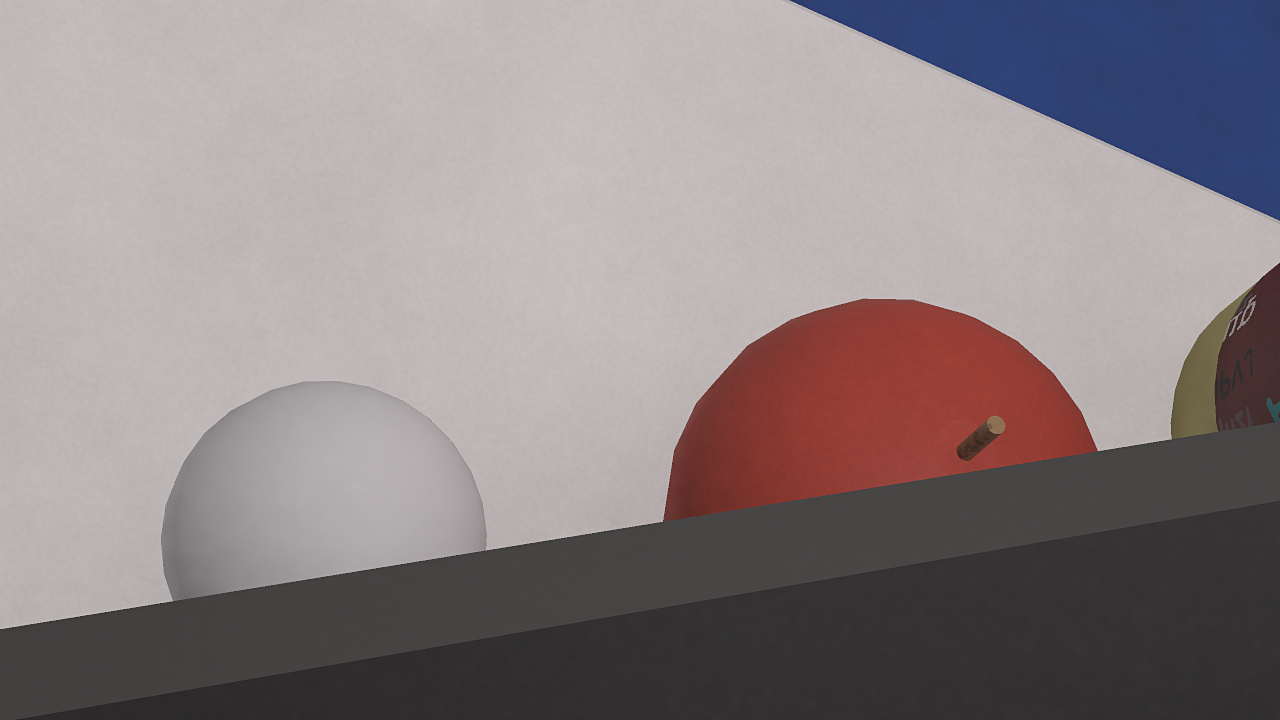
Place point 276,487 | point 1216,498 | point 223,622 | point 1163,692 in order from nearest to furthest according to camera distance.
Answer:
point 223,622
point 1216,498
point 1163,692
point 276,487

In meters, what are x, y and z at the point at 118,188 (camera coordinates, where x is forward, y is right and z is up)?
(0.434, -0.075, 0.025)

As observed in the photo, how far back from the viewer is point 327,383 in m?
0.40

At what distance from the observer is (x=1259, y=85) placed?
1508mm

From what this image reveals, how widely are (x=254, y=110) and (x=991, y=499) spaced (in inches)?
8.24

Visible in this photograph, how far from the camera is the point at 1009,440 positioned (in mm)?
396

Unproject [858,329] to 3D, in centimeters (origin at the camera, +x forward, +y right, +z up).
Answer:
(40.4, 2.9, 0.4)

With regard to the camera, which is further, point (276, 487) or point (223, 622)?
point (276, 487)

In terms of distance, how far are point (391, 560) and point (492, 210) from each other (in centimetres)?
8.4

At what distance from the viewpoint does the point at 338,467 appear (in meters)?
0.38

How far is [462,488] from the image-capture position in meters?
0.39

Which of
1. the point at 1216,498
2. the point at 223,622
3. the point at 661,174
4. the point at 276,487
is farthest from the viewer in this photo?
the point at 661,174

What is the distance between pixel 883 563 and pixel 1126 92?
1255mm

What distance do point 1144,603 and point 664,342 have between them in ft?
0.53

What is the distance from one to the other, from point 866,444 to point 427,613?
0.514 feet

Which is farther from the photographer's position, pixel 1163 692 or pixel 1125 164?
pixel 1125 164

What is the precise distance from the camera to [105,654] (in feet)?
0.76

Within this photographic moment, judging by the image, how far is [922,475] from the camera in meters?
0.39

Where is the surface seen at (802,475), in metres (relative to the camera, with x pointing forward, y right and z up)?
(0.392, 0.021, -0.015)

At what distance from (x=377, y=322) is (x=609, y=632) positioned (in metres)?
0.19

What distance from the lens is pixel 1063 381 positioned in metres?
0.47

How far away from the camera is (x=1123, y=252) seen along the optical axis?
0.48m
